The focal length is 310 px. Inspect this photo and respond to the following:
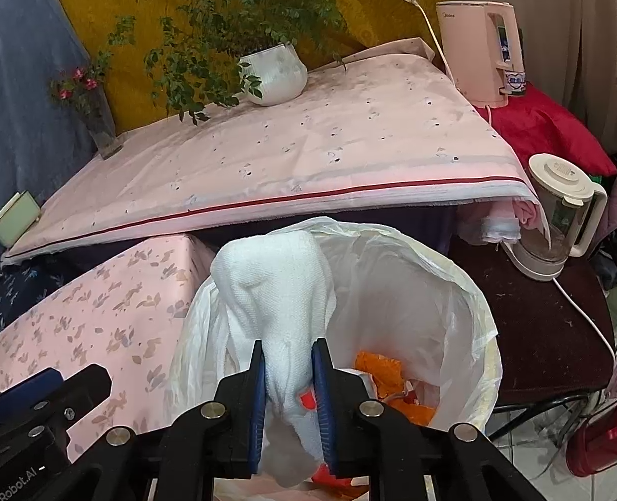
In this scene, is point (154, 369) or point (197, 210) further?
point (197, 210)

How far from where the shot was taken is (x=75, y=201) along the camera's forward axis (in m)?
0.685

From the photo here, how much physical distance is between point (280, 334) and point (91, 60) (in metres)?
1.280

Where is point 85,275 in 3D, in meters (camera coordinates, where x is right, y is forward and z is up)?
(-0.372, 0.422, -0.035)

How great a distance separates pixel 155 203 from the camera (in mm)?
418

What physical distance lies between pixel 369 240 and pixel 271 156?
0.725 feet

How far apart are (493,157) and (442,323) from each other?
189 mm

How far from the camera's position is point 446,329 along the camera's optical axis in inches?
9.48

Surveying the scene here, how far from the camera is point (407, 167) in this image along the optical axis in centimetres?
31.0

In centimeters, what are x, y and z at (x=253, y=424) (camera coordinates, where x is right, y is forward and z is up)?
(-1.4, 7.1, -4.5)

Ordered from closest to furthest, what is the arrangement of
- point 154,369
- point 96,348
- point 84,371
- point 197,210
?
point 84,371 < point 154,369 < point 96,348 < point 197,210

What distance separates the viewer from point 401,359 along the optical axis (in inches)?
13.64

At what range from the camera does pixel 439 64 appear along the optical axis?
661 millimetres

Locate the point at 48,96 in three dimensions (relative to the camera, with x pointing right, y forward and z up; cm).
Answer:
(-98.9, 77.9, 63.8)

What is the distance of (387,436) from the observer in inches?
2.45

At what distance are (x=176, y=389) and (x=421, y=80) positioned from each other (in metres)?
0.671

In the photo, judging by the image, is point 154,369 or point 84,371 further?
point 154,369

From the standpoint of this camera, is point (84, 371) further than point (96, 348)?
No

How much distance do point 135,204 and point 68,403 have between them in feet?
1.345

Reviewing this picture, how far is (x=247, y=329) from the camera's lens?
11.9cm

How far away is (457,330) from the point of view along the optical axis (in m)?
0.223

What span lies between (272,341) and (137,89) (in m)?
1.237

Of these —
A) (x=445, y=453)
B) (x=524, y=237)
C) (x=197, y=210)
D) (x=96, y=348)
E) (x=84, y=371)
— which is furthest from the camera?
(x=524, y=237)
